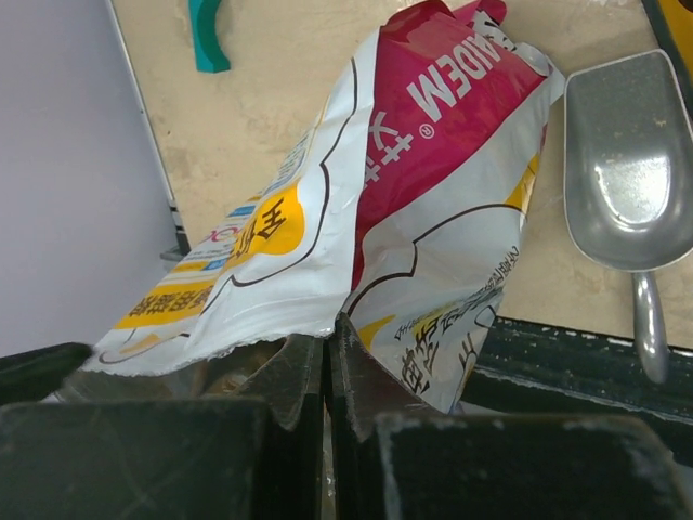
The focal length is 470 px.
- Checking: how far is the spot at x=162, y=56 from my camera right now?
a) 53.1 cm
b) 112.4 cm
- a
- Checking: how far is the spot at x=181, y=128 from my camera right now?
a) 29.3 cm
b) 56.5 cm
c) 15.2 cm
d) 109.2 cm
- b
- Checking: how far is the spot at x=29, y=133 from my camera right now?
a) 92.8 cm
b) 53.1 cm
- b
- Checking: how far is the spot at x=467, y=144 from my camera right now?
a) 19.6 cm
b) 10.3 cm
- a
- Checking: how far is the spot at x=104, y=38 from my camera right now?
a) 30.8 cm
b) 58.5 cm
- b
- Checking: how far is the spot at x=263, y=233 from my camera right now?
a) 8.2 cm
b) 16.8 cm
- b
